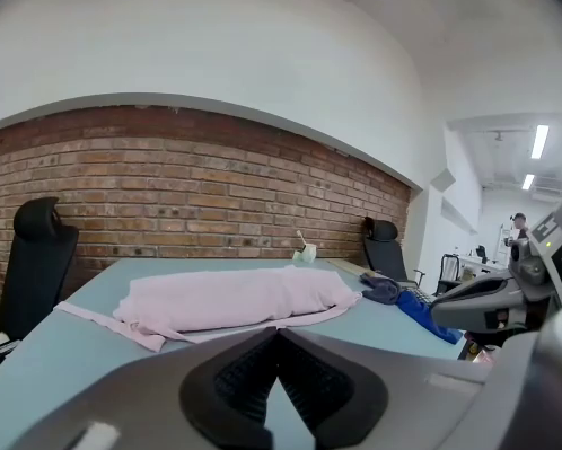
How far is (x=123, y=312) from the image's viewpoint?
0.661 ft

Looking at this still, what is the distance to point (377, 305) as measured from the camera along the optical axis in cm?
45.0

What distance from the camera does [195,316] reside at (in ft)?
0.85

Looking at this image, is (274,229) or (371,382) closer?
(371,382)

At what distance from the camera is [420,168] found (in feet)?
4.16

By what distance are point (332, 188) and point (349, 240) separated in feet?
1.23

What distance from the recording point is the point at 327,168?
99.9 centimetres

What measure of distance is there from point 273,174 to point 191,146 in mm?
408

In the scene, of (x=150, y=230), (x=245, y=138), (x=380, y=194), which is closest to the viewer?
(x=150, y=230)

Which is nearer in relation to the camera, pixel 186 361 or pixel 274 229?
pixel 186 361

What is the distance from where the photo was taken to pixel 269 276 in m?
0.40

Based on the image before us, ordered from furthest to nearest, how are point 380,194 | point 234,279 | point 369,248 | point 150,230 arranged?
point 380,194, point 369,248, point 150,230, point 234,279

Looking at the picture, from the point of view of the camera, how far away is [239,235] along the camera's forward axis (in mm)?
802

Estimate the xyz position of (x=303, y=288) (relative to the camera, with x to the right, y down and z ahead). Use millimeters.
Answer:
(54, 152, 390)

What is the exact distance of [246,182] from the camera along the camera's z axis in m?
0.80

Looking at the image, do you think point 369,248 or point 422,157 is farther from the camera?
point 422,157

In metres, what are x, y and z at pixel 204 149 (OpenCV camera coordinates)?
(-0.335, -0.346, 0.704)

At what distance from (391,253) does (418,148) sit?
99.4 cm

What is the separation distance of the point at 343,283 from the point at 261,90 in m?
0.82

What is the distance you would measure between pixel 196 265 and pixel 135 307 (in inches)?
16.51

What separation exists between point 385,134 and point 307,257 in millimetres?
987

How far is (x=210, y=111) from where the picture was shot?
661 mm

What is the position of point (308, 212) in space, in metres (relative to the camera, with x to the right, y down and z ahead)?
(0.156, -0.072, 0.961)
